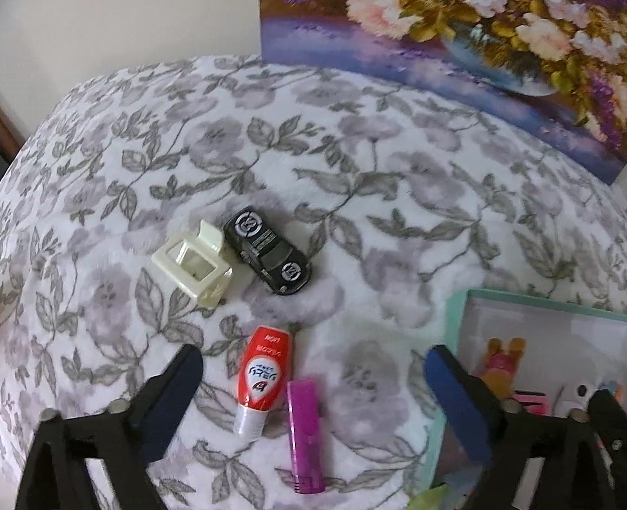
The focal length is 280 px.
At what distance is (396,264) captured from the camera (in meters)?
0.205

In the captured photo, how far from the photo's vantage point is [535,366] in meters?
0.166

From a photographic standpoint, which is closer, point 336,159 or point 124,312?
point 124,312

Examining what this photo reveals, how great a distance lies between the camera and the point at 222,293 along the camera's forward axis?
0.192 meters

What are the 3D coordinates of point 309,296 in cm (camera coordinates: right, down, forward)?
(-0.3, 2.9, 19.6)

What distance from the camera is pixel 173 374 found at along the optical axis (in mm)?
83

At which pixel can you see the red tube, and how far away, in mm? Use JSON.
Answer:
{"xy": [262, 378], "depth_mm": 156}

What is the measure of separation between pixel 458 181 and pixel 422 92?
5.91 inches

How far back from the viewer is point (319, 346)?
0.597ft

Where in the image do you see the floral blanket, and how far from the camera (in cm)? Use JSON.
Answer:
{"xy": [359, 173], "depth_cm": 22.9}

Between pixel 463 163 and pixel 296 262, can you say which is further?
pixel 463 163

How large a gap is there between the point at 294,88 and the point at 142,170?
19.6 centimetres

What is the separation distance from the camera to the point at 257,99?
0.287 metres

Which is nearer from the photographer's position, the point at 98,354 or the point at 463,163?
the point at 98,354

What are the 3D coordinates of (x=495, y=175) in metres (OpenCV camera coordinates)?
(0.191, -0.087, 0.245)

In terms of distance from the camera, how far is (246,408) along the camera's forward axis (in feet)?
0.489

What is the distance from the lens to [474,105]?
0.955 ft

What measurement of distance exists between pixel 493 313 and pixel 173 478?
275 mm

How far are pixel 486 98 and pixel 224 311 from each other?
0.389m
